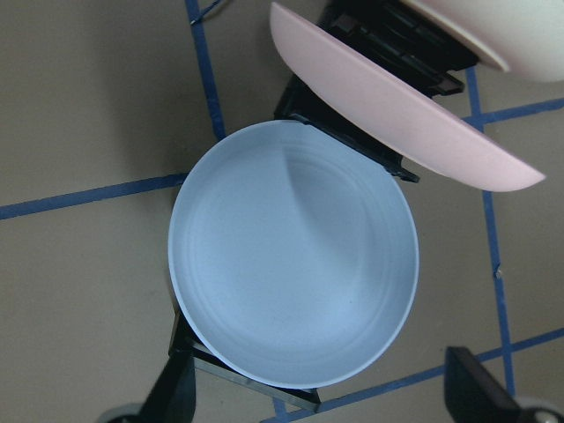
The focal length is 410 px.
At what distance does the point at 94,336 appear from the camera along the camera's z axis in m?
0.343

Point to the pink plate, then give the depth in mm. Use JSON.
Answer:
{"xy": [397, 106], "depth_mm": 184}

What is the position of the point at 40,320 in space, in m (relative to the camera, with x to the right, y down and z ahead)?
(-0.199, 0.088, 0.333)

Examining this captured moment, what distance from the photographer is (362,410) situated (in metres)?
0.402

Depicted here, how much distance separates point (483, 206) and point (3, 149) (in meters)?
0.425

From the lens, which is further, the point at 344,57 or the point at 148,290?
the point at 148,290

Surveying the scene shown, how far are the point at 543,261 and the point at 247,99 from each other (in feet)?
1.133

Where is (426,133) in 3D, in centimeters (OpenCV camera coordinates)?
(6.6, -3.7, 18.9)

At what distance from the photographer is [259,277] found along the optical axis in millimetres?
338

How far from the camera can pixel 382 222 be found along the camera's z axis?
13.40 inches

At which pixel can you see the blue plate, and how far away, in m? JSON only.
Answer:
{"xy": [290, 256], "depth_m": 0.344}

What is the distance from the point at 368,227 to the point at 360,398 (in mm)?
178

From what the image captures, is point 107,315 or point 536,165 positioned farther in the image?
point 536,165

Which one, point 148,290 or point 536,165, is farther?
point 536,165

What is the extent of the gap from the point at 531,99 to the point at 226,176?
1.023 ft

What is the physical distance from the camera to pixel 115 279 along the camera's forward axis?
1.118ft

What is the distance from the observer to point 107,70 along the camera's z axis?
12.74 inches

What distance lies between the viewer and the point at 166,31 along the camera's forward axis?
0.328m

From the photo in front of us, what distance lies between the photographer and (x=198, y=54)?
0.334 m
